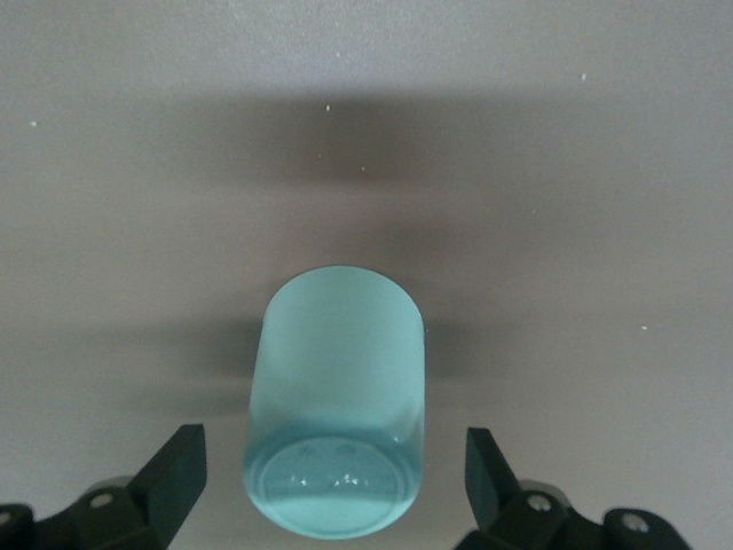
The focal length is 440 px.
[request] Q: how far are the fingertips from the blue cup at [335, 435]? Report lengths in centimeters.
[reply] The fingertips are 4.0 centimeters from the blue cup at [335, 435].
